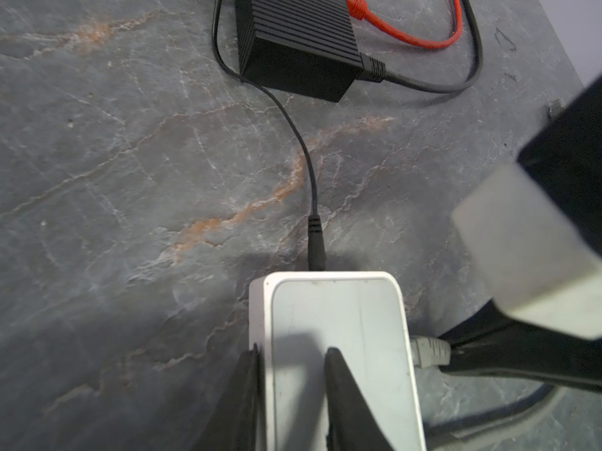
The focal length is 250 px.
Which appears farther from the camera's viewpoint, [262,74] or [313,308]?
[262,74]

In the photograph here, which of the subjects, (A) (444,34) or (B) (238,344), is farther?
(A) (444,34)

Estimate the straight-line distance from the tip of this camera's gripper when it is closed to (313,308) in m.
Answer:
0.02

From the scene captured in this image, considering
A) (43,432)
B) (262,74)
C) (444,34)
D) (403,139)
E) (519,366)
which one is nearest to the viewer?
(43,432)

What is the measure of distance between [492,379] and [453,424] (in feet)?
0.15

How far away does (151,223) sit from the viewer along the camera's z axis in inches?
4.09

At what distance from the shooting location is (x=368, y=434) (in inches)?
2.40

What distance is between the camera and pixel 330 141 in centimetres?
16.1

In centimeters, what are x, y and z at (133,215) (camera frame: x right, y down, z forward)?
(-7.0, -0.4, 10.2)

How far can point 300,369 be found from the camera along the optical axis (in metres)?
0.09

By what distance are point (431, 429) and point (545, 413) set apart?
0.350 feet

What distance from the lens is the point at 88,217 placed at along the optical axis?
94 mm

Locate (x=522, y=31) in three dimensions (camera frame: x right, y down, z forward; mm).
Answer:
(327, -269, 391)

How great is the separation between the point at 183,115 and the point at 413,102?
18.1cm

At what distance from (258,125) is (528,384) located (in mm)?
242

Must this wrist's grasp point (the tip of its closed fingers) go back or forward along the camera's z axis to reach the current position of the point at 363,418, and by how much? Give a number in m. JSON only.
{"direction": "back", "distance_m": 0.030}

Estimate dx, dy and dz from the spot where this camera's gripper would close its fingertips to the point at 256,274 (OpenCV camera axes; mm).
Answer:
(-15, -28, 24)

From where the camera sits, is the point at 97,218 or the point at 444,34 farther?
the point at 444,34

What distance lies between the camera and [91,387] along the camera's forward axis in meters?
0.08

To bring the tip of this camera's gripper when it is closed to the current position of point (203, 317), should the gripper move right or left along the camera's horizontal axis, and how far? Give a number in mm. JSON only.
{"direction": "left", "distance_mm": 35}

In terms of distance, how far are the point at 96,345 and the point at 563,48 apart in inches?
28.71

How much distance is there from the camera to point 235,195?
0.12m

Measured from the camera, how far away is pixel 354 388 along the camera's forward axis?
75mm

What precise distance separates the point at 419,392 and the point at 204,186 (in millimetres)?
153

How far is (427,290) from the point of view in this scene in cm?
16.6

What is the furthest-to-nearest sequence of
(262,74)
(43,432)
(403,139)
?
1. (403,139)
2. (262,74)
3. (43,432)

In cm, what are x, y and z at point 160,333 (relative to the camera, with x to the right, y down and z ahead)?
(-5.5, 3.9, 9.6)
